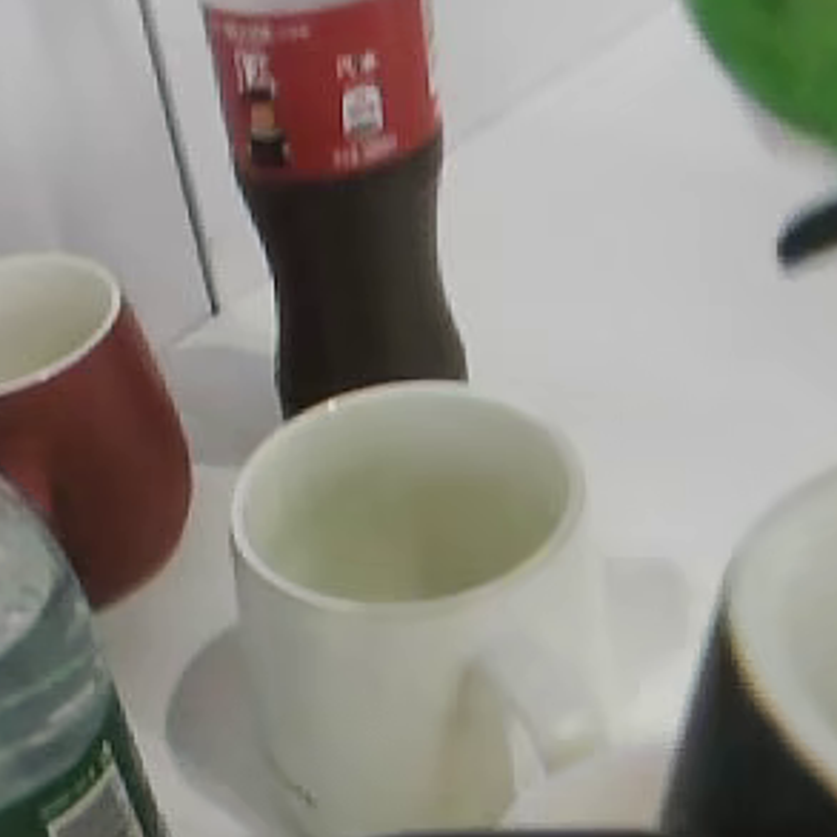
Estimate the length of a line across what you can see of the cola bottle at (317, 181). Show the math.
Actual size ≈ 5.5 cm
Edges: (241, 190), (440, 168)
Size in the image = √((440 - 241)² + (190 - 168)²) = 200 px
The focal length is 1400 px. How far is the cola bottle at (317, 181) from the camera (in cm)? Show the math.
Distance from the camera = focal length · actual size / size in the image = 1400 · 5.5 / 200 = 38.5 cm
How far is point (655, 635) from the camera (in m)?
0.382
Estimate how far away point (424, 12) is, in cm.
36.3
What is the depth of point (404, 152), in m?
0.375
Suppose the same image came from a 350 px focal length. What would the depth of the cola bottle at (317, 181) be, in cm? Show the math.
Distance from the camera = focal length · actual size / size in the image = 350 · 5.5 / 200 = 9.6 cm
